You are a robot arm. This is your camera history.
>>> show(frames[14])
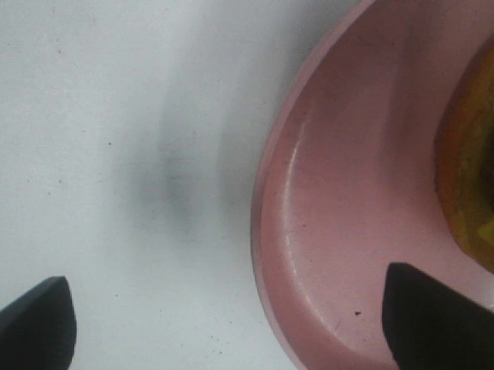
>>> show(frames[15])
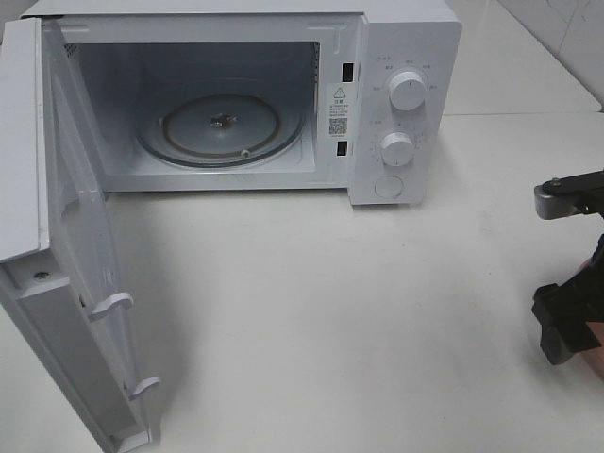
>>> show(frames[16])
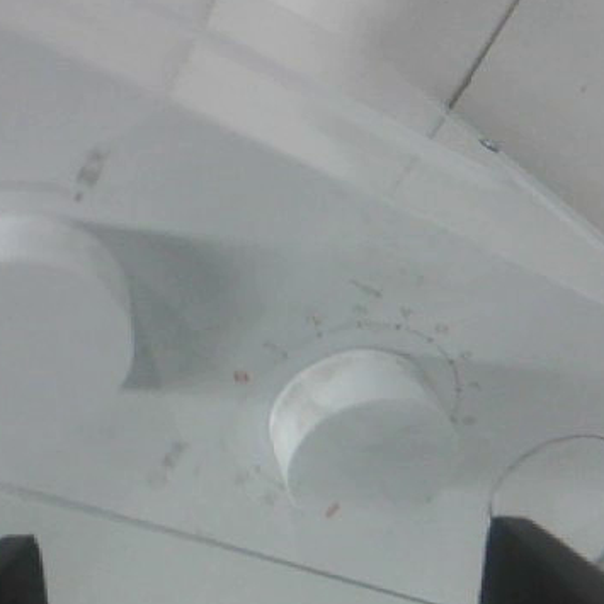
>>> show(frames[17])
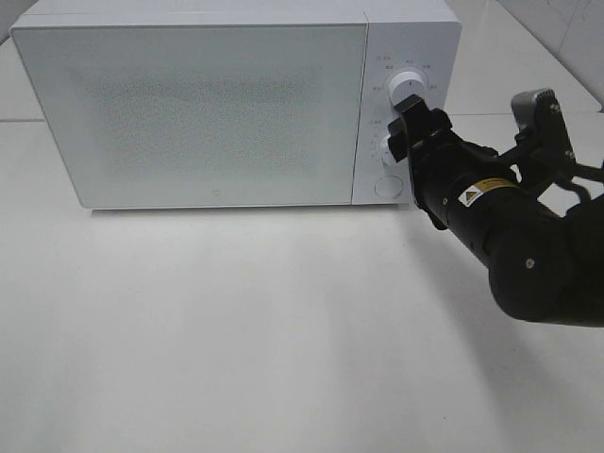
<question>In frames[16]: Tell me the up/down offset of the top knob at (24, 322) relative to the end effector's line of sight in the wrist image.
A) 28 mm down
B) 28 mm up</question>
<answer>B) 28 mm up</answer>
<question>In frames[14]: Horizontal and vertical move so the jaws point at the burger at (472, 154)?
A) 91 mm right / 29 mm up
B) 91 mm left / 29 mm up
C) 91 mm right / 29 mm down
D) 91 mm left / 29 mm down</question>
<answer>A) 91 mm right / 29 mm up</answer>
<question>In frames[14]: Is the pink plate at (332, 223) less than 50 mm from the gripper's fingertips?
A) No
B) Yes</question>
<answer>A) No</answer>
